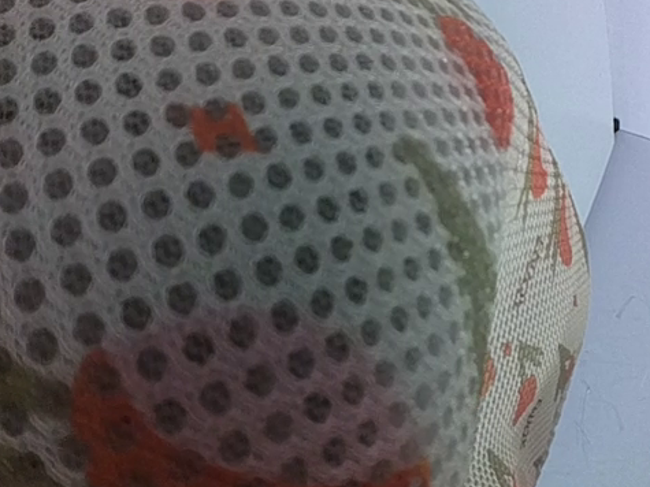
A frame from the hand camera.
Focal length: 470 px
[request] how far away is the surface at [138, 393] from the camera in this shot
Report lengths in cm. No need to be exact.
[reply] 5 cm
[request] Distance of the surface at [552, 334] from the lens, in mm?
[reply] 148 mm
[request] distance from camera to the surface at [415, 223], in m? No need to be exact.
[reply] 0.07 m
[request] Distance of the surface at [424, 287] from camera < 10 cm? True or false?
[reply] true
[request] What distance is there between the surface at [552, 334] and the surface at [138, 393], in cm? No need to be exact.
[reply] 14 cm
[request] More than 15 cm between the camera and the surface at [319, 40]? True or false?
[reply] false
